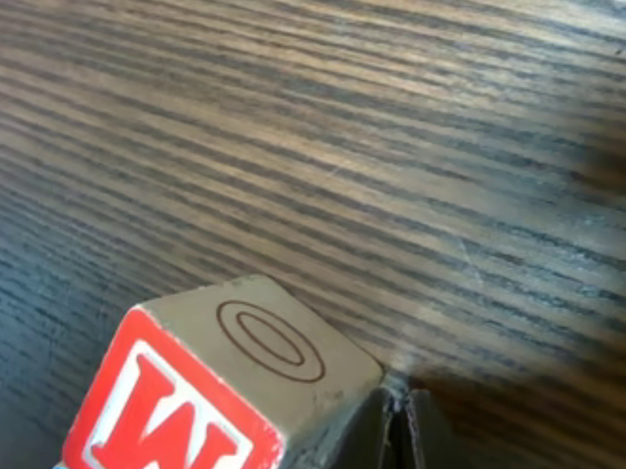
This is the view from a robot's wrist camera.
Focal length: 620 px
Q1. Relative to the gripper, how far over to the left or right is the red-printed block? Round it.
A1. 2 cm to the left

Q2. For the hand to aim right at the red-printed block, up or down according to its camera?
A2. up

